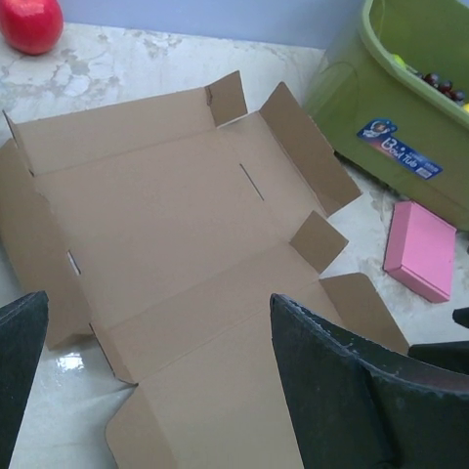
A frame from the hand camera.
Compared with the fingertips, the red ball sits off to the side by 159 millimeters left.
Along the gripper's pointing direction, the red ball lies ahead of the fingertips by 391 millimeters.
